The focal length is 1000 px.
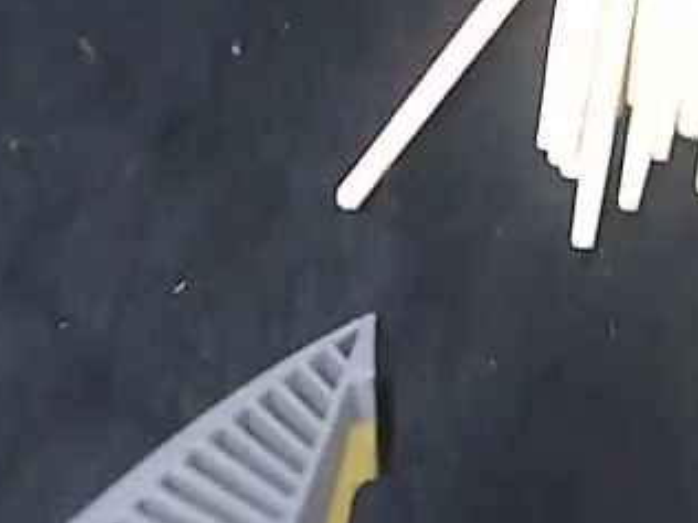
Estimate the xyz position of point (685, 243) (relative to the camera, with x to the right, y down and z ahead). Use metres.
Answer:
(0.069, -0.003, 0.201)

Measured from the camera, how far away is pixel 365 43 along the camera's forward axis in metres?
0.200

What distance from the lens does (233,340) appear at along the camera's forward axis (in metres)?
0.218

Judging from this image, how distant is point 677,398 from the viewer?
8.22 inches

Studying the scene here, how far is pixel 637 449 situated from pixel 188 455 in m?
0.132

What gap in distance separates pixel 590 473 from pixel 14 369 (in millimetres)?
126

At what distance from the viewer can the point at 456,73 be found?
0.626 feet

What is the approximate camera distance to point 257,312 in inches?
8.51

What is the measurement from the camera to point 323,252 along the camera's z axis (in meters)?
0.211

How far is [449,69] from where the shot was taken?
0.190 meters

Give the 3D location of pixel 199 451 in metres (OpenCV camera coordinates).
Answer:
(-0.016, 0.020, 0.109)

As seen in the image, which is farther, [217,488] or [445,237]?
[445,237]

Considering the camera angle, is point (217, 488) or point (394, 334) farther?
point (394, 334)

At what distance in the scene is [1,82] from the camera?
211 mm

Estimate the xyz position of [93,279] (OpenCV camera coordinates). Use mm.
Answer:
(-53, 3, 219)

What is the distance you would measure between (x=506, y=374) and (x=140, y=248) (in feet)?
0.268

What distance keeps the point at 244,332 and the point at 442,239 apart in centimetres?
4.7

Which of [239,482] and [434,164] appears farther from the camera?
[434,164]

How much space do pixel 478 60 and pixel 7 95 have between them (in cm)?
9.6

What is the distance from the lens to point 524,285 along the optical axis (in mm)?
207

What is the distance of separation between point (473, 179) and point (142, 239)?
0.071m
